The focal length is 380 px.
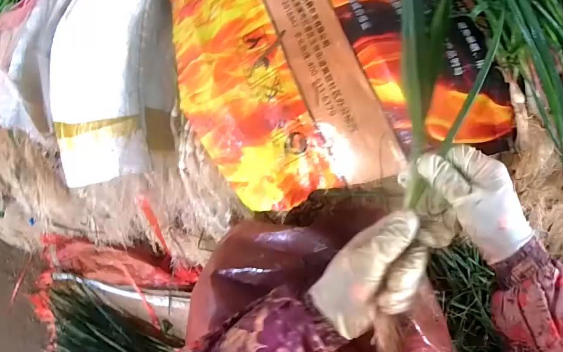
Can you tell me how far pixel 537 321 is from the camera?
24.4 cm

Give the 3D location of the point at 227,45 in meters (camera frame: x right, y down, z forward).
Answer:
(-0.072, -0.157, 0.442)

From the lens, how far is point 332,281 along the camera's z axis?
0.302 meters

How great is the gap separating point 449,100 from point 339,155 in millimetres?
126

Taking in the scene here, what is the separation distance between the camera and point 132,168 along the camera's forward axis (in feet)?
1.651

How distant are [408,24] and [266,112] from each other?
0.582 feet

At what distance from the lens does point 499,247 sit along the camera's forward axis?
10.87 inches

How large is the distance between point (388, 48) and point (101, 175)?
1.284 ft

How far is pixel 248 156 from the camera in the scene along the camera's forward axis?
0.437 m

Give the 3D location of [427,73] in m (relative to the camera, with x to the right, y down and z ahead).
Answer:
(0.133, -0.099, 0.330)

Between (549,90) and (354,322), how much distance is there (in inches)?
11.78

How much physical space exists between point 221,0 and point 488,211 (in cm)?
40.6

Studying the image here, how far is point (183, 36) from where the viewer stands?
50.0cm

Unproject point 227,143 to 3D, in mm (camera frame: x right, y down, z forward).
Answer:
(-65, -38, 447)

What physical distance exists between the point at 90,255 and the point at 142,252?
147 millimetres

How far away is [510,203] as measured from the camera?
278mm

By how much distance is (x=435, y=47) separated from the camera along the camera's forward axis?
335 mm

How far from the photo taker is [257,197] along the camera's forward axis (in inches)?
17.38
